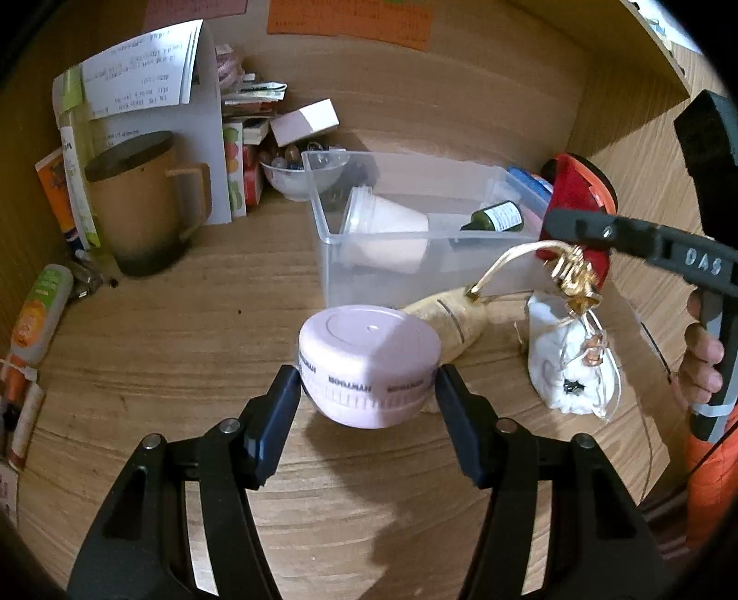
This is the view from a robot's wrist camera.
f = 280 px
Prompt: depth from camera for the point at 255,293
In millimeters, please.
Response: 216 millimeters.

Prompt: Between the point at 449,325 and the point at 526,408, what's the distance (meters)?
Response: 0.090 meters.

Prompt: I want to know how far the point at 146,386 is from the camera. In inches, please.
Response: 5.6 inches.

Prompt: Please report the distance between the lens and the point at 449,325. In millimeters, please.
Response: 186 millimeters.

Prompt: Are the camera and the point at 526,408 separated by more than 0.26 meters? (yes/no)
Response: No.

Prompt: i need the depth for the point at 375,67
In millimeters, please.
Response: 280 millimeters.

